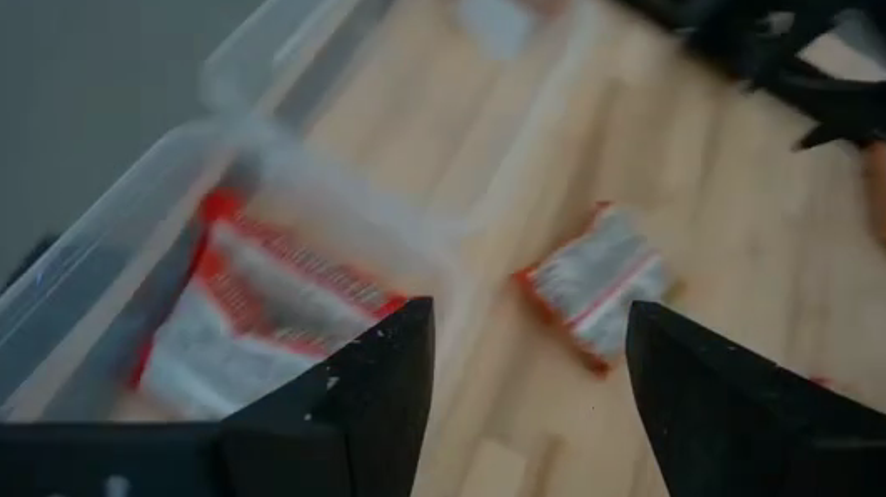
The snack packet at <604, 271> is located 15 inches from the end effector's fingertips.
